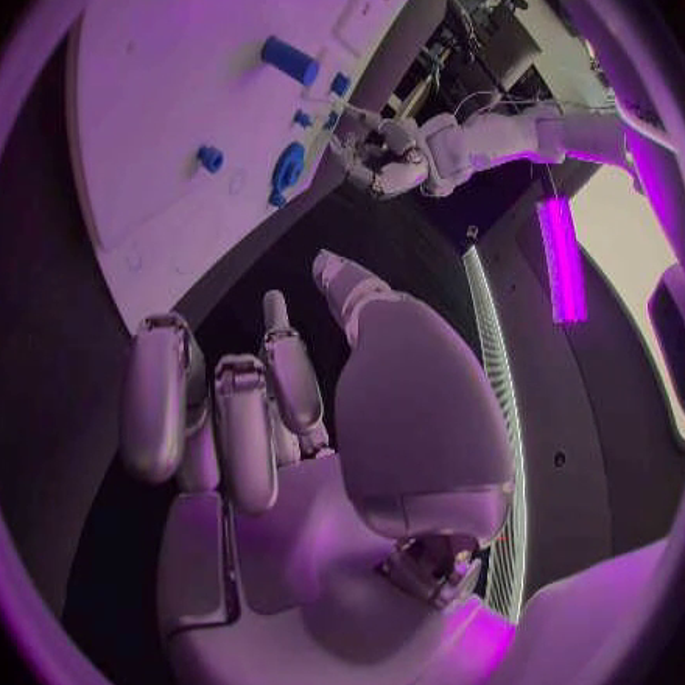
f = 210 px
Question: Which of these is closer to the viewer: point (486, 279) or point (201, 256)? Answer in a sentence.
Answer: Point (201, 256) sits closer.

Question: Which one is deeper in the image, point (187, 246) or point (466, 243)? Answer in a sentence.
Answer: That would be point (466, 243).

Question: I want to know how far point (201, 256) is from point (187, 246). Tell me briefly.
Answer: About 0.037 m.

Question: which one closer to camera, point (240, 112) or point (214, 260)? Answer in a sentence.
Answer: I'd say point (240, 112).

